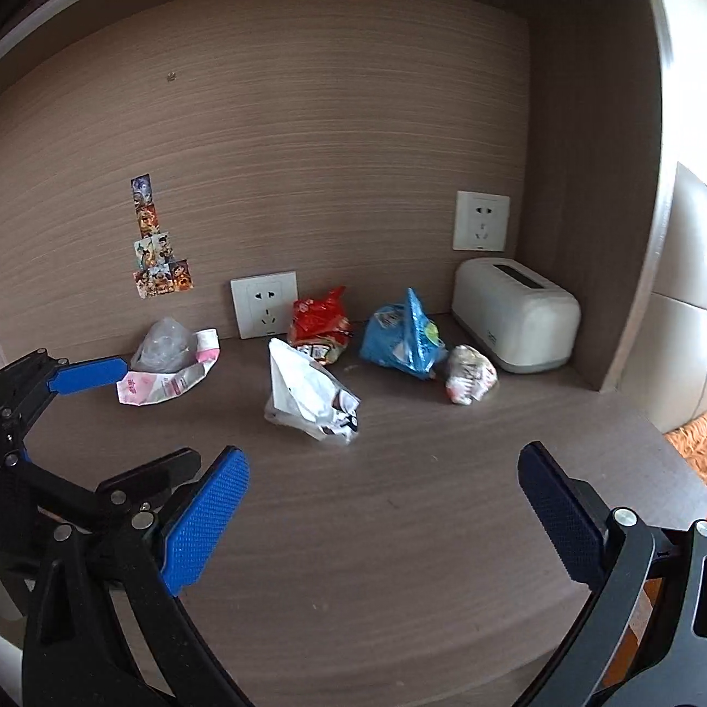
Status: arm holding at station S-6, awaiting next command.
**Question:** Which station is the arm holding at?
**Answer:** The arm is holding at station S-6.

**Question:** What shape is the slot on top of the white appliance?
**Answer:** A long, narrow rectangle

**Question:** Jaw opening for the white crumpled bag at <308, 399>?
**Answer:** 0.07 meters

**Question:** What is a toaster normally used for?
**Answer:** It is normally used for browning slices of bread.

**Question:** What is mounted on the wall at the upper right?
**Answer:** It is a white electrical wall socket.

**Question:** Tell me how far into the scene the blue wrapper at <402, 337> sits, measured from the camera.
**Answer:** 0.33 meters

**Question:** Need depth of the small crumpled wrapper at <469, 374> from the camera.
**Answer:** 0.31 meters

